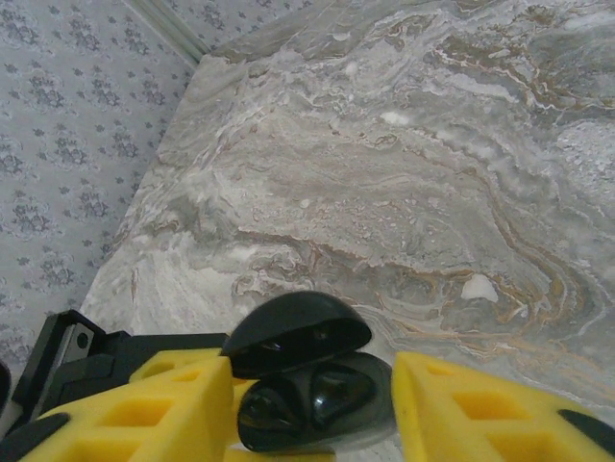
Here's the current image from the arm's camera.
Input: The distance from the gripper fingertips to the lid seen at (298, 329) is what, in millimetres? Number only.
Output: 12
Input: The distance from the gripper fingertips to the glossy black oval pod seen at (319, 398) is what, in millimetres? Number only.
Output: 6
